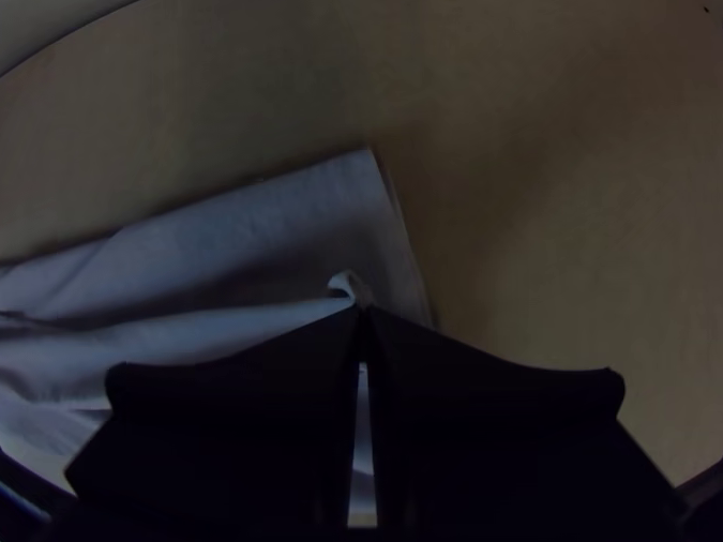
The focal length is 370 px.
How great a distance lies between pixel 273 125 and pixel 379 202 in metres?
0.074

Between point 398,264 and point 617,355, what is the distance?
156mm

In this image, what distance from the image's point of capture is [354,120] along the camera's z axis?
180mm

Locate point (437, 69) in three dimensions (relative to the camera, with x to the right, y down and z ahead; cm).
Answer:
(4.1, -10.7, 17.3)

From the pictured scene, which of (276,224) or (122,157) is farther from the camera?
(122,157)

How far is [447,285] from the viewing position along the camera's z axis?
188 mm

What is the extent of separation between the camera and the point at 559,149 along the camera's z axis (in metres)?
0.175

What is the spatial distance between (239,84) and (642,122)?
24.9 cm

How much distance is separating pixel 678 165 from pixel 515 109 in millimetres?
129

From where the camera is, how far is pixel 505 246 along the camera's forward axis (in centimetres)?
18.4

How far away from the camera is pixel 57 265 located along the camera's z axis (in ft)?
0.609

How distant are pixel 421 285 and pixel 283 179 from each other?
0.084m

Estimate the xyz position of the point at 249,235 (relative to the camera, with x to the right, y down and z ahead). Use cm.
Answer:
(-5.3, -1.6, 16.9)

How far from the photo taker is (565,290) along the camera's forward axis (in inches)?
7.27

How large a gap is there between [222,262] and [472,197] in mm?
131

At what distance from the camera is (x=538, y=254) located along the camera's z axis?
0.600 ft

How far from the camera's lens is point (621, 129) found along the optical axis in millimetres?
170

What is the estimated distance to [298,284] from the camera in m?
0.177

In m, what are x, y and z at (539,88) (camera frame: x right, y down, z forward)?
(0.101, -0.100, 0.171)

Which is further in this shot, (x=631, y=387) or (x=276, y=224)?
(x=631, y=387)
